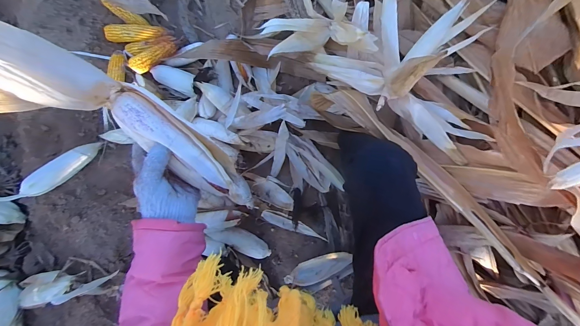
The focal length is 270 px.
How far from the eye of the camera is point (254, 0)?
2.555 ft

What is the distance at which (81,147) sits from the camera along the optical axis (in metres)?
0.784

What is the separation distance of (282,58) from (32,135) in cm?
79.4

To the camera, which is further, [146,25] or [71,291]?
[146,25]

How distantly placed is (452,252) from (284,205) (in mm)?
450

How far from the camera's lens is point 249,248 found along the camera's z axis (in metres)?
0.767

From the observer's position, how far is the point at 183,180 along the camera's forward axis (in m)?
0.376

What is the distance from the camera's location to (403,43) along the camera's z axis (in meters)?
0.616

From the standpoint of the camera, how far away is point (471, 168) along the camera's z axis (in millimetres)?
533

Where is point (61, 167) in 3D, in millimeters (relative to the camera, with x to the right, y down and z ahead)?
(-644, 13, 748)

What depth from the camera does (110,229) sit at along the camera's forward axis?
747 millimetres

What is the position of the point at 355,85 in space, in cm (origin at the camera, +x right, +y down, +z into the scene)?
(14.1, -16.8, 57.5)

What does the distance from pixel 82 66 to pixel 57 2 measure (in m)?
0.855

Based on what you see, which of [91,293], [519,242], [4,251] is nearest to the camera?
[519,242]

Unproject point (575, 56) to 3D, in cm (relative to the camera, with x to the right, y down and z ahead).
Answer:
(49.8, -18.6, 46.2)

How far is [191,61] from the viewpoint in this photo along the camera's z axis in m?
0.898

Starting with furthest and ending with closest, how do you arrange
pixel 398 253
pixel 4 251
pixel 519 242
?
pixel 4 251 > pixel 519 242 > pixel 398 253

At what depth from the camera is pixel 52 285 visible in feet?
2.265

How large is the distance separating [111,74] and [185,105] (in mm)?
270

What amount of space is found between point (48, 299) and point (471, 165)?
1070mm

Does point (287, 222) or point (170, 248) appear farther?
point (287, 222)

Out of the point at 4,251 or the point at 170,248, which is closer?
the point at 170,248

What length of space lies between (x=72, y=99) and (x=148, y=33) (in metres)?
0.691
